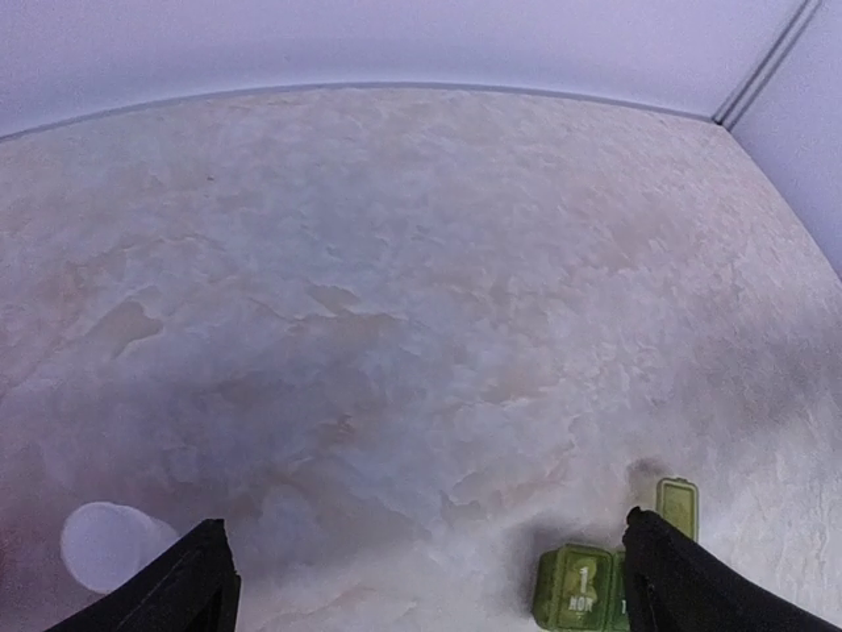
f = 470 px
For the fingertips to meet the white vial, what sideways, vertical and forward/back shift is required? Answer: left 9.6 cm, then down 2.2 cm, then forward 0.3 cm
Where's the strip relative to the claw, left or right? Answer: right
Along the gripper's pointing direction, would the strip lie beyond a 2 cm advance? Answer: yep
